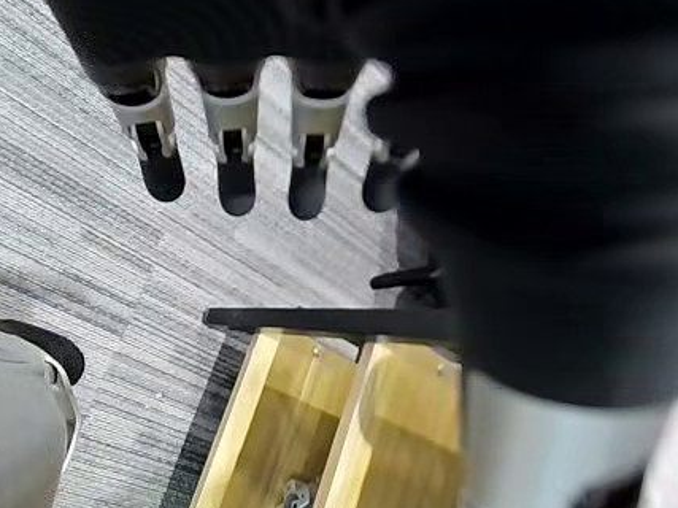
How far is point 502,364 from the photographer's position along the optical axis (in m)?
0.061

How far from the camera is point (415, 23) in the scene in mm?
53

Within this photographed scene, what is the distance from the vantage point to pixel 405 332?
353 millimetres

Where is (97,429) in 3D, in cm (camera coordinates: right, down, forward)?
(-26.7, 19.5, 52.1)

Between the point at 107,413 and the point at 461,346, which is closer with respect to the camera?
the point at 461,346

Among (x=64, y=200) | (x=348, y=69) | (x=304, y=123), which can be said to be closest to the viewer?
(x=348, y=69)

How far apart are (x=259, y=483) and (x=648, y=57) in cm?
55.7

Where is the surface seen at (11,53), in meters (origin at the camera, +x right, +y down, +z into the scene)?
(-0.339, -0.208, 0.510)

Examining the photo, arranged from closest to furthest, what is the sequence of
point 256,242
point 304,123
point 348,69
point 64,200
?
point 348,69 → point 304,123 → point 64,200 → point 256,242

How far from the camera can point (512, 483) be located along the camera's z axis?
0.065 m

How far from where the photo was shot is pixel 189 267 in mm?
605

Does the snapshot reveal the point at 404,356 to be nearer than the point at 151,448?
Yes

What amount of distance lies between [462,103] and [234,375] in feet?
2.037

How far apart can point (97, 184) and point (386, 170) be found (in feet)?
1.633

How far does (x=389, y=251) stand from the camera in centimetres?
82.8

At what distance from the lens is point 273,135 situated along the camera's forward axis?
2.283 feet

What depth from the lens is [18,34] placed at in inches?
20.28

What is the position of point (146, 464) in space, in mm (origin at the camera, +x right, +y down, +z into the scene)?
(-224, 246, 550)

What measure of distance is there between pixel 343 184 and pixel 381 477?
0.471 meters

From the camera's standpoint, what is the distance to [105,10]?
0.235 feet

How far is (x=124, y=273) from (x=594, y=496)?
0.567 metres

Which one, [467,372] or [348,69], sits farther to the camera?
[348,69]

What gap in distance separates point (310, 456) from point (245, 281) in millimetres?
238
